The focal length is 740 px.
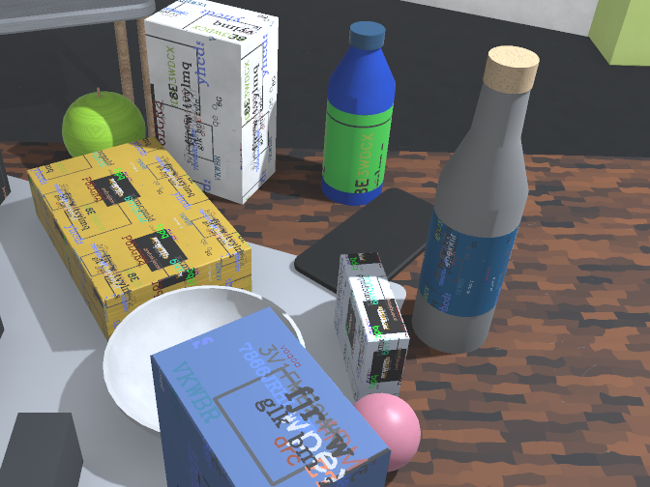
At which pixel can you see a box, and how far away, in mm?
[216, 93], 644 mm

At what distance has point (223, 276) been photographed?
0.581 metres

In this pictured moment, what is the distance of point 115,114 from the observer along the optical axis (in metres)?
0.694

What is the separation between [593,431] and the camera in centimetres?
52.8

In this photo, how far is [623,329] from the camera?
0.609 metres

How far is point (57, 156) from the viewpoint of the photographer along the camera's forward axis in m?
0.754

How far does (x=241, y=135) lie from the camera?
65.9 centimetres

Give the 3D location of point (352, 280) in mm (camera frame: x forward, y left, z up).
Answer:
(524, -19, -26)

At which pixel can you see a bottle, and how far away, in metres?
[477,212], 0.491 metres

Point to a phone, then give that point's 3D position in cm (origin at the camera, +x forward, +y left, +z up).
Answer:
(371, 230), at (67.5, -4.2, 1.2)

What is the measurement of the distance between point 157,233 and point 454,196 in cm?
23.9

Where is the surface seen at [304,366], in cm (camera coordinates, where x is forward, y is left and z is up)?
(34.1, 1.0, -5.7)

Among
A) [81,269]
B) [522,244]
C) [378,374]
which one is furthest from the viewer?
[522,244]

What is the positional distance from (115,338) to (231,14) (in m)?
0.310

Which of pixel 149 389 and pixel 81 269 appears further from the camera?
pixel 81 269

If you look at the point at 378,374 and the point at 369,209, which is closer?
the point at 378,374

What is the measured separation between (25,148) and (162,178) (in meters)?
0.211

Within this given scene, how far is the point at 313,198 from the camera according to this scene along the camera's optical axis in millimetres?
722

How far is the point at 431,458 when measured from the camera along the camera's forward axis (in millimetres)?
501

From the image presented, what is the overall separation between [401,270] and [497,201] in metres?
0.171
